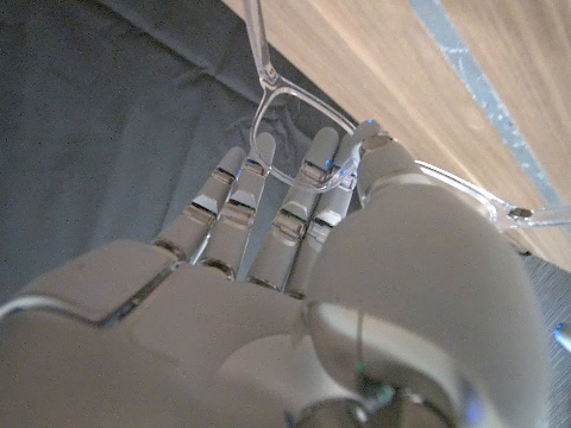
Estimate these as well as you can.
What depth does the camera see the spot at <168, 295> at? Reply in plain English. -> From the lens, the spot at <168, 295> is about 6 cm away.
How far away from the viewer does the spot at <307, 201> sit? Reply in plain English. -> The camera is separated from the spot at <307, 201> by 13 cm.
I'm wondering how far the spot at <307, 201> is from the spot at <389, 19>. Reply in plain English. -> As the crow flies, the spot at <389, 19> to the spot at <307, 201> is 14 cm.
